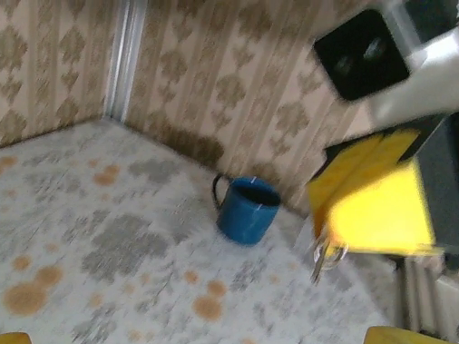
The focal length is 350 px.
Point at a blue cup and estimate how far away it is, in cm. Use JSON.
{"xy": [247, 209], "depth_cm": 53.8}
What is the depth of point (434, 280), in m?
0.670
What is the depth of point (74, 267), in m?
0.454
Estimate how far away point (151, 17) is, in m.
0.745
